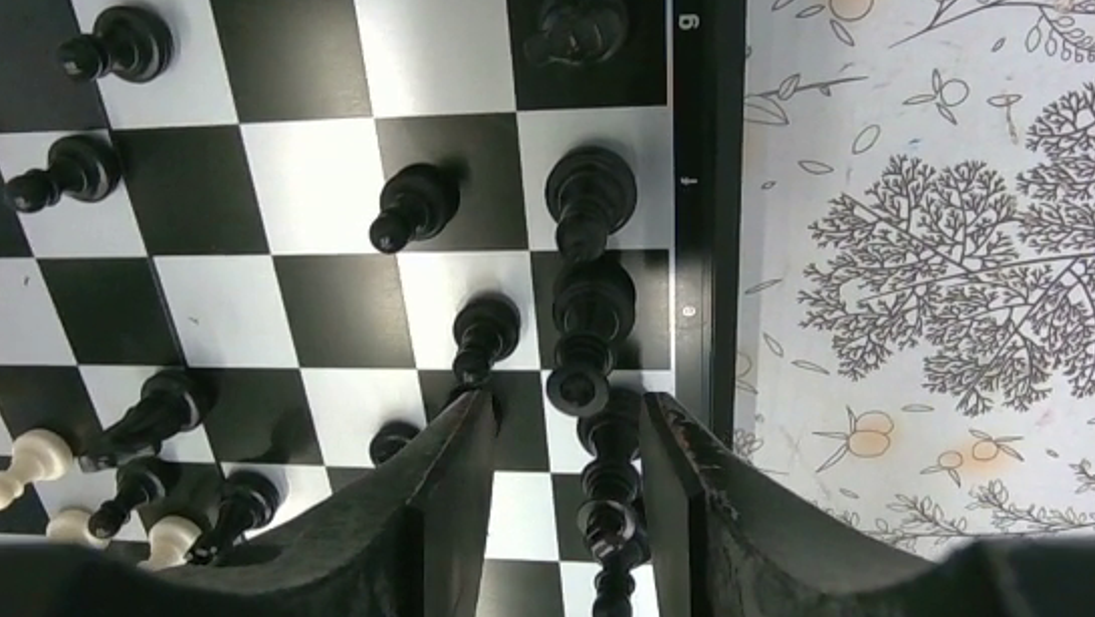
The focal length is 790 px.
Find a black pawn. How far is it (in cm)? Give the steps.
Pixel: (131, 43)
Opposite edges: (65, 44), (171, 44)
Size in pixels = 171 - 65 = 106 px
Physical size ~ 2.1 cm
Depth = focal length * physical size / size in pixels = 790 * 2.1 / 106 = 15.7 cm
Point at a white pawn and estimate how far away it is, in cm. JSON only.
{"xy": [43, 455], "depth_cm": 22.0}
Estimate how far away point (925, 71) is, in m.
0.168
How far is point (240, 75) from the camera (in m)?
0.169
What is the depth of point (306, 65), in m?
0.167
